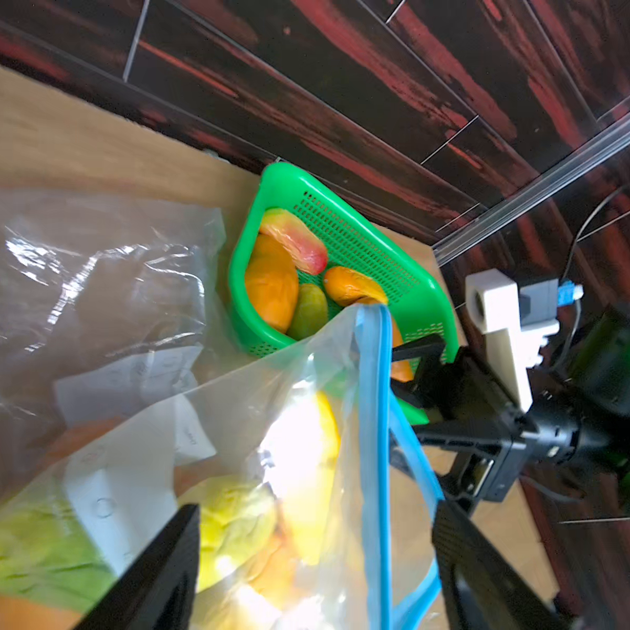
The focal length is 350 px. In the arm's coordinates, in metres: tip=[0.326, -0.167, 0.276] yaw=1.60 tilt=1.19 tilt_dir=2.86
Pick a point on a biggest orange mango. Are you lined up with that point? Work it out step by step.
Biggest orange mango: pixel (269, 279)
Going straight down, the gripper lands at: (100, 561)
Gap right in the image ~ 0.079 m
Gap up in the image ~ 0.249 m
Image right, in the arm's axes = (cos(yaw), sin(yaw)) = (cos(1.60), sin(1.60)) = (-0.029, 1.000)
Image up, in the arm's axes = (-sin(yaw), cos(yaw)) = (-1.000, -0.029)
Move = gap right * image right + gap up * image up = 0.079 * (-0.029, 1.000) + 0.249 * (-1.000, -0.029) = (-0.251, 0.072) m
Goal = tip + move = (0.326, -0.167) + (-0.251, 0.072) = (0.075, -0.095) m
Length of the move = sqrt((-0.251)**2 + 0.072**2) = 0.261 m
Lined up (within 0.02 m)? 0.261 >= 0.02, so no
